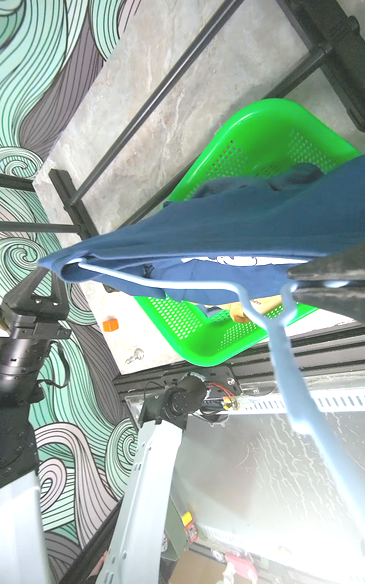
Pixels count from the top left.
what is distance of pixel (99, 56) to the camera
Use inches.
19 inches
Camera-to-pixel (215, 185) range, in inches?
12 inches
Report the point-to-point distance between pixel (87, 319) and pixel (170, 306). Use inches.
15 inches
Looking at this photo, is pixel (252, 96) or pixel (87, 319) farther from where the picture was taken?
pixel (87, 319)
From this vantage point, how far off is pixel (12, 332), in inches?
10 inches
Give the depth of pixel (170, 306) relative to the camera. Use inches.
17 inches
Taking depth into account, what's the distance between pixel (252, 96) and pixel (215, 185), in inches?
7 inches
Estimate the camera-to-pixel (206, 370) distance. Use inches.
19 inches
